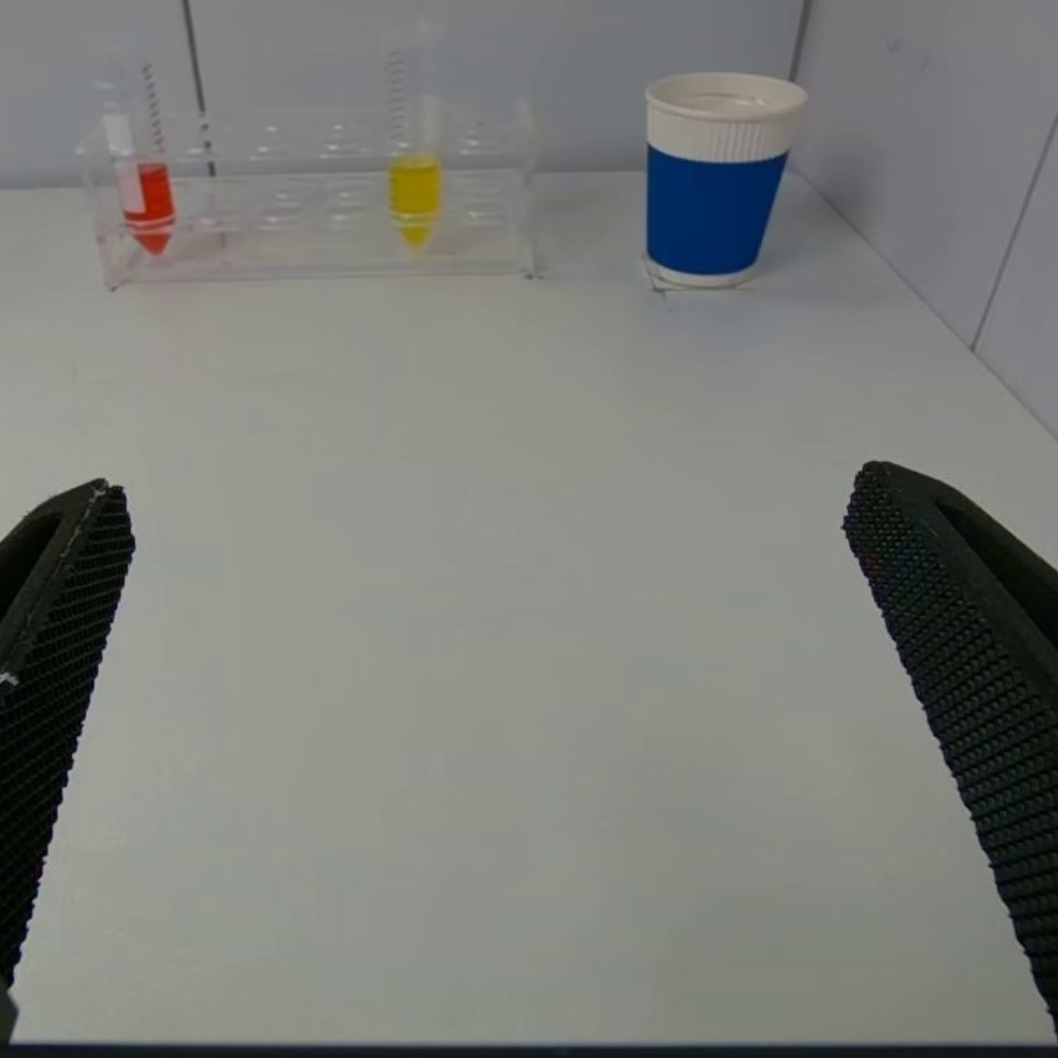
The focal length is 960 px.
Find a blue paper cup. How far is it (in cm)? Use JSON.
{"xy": [725, 115], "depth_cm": 43.9}
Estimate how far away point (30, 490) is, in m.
0.38
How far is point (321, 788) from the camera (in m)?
0.26
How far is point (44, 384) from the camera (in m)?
0.45
